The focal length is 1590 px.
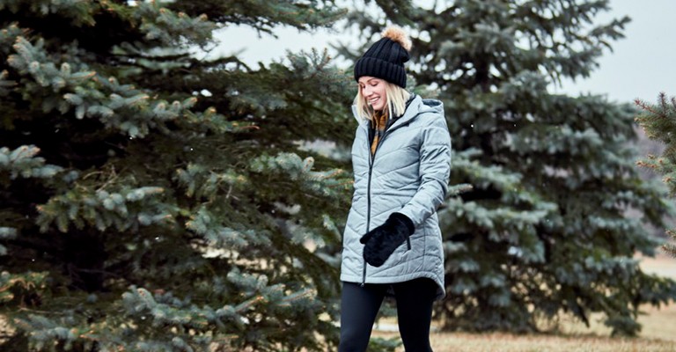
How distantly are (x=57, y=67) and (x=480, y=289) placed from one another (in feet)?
40.8

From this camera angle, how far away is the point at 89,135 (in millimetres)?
11805

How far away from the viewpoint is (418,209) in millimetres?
6945

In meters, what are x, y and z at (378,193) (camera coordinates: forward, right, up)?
(7.38, 0.19, -0.08)

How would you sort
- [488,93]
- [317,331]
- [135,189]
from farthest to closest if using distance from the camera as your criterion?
[488,93] > [317,331] > [135,189]

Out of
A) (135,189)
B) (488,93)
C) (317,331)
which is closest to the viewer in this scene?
(135,189)

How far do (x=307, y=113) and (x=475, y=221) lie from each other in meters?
9.00

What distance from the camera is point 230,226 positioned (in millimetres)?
10797

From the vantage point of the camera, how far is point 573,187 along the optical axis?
23.5 m

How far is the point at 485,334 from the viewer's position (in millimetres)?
21500

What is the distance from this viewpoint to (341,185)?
1084 centimetres

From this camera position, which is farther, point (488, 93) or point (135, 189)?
point (488, 93)

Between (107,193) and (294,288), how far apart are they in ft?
6.53

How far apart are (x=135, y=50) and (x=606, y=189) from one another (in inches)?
455

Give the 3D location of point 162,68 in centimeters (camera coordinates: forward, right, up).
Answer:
(1272, -141, 86)

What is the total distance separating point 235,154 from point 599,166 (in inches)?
472

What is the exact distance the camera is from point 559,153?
2319 centimetres

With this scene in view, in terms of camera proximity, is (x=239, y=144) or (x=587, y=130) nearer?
(x=239, y=144)

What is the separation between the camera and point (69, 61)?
36.5ft

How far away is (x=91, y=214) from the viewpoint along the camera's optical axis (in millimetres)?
10180

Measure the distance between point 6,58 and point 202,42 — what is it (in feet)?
4.49

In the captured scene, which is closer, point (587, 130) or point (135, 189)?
point (135, 189)

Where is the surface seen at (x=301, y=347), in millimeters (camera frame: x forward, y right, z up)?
(11969, -276, -1292)
